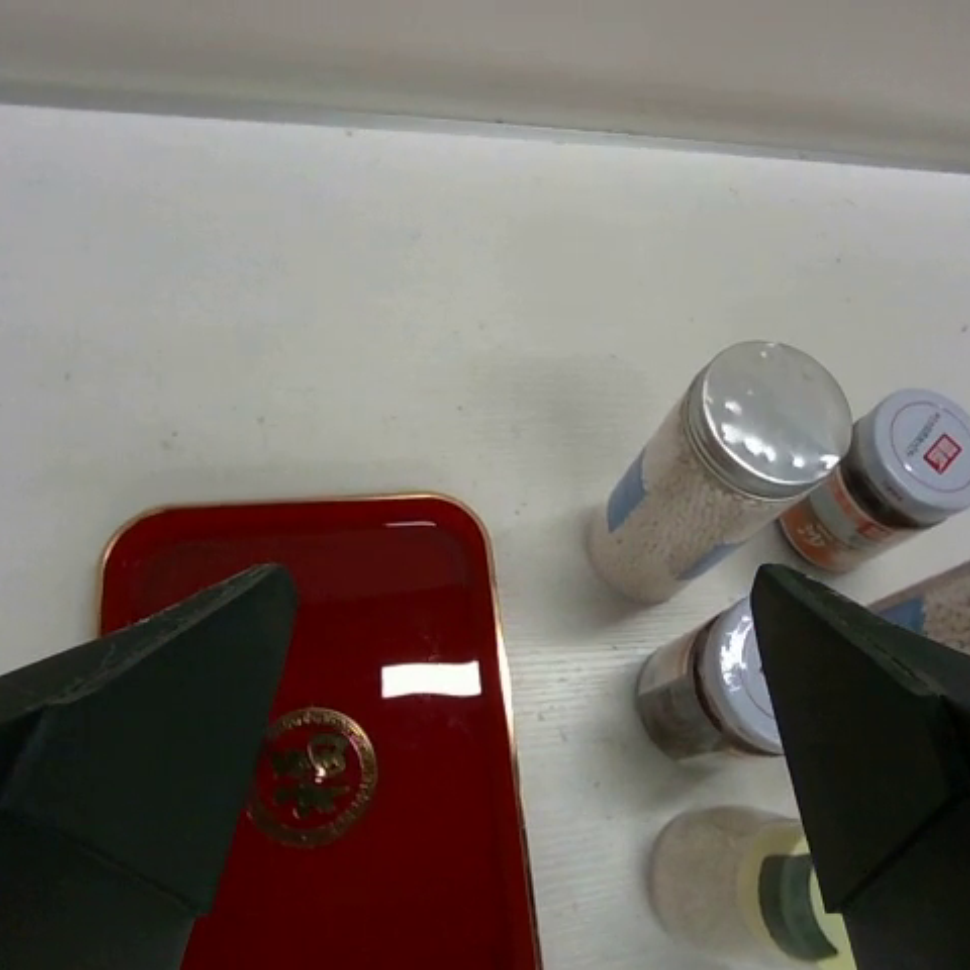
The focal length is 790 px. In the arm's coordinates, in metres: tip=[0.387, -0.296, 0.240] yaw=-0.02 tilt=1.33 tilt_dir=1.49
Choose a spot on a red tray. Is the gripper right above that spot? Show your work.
Red tray: pixel (378, 857)
Where the gripper would land: (412, 746)
Error right in the image: about -0.011 m
Error up in the image: about -0.044 m
Image right, in the arm's axes = (cos(yaw), sin(yaw)) = (cos(-0.02), sin(-0.02)) = (1.000, -0.020)
Image up, in the arm's axes = (-sin(yaw), cos(yaw)) = (0.020, 1.000)
Move = error right * image right + error up * image up = -0.011 * (1.000, -0.020) + (-0.044) * (0.020, 1.000) = (-0.012, -0.044) m
Target = tip + move = (0.387, -0.296) + (-0.012, -0.044) = (0.375, -0.340) m
Distance to move = sqrt((-0.012)^2 + (-0.044)^2) = 0.046 m
Lined up (within 0.02 m)? 0.046 >= 0.02, so no
